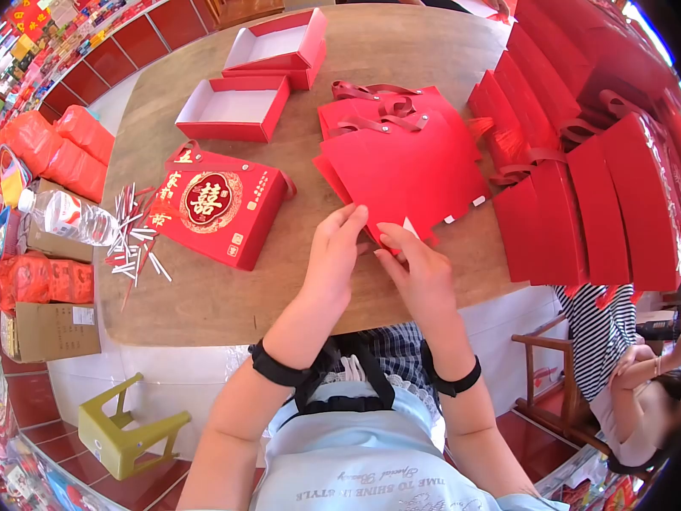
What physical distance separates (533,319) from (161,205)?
1530mm

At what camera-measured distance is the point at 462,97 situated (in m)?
0.408

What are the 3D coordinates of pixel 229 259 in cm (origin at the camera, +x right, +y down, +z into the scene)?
(-13.1, 0.5, 29.2)

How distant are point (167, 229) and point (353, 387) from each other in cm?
35.8

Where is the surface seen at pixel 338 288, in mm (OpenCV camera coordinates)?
(-2, 32, 248)

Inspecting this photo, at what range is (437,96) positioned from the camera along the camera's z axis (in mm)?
392

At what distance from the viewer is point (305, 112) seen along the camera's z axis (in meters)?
0.399

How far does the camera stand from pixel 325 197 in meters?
0.364

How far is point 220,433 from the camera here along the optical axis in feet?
0.752

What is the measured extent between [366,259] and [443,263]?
0.392 feet

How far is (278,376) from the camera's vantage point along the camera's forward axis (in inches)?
9.46

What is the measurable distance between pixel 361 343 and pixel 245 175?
330 mm

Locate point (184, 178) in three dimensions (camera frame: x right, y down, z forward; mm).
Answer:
(-220, -112, 314)

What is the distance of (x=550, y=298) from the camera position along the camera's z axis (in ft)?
3.540

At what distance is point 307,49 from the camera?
325 millimetres

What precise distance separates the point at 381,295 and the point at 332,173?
16.7 centimetres

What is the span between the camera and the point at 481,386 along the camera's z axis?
27.8cm

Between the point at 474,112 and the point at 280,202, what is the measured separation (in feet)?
1.281
